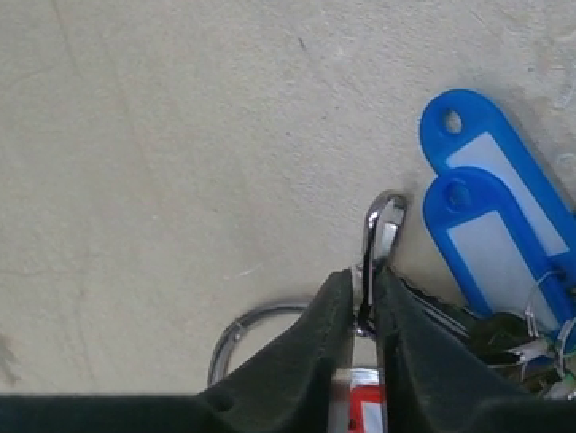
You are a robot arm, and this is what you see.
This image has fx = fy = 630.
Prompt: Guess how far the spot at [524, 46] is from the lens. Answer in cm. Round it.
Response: 12 cm

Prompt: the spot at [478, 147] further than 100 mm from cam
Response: yep

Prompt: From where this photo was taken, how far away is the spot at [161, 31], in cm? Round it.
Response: 17 cm

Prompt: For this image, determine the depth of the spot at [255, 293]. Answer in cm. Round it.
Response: 18 cm

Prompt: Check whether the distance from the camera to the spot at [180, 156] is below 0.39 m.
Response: yep

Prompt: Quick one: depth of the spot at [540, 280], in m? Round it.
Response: 0.13 m

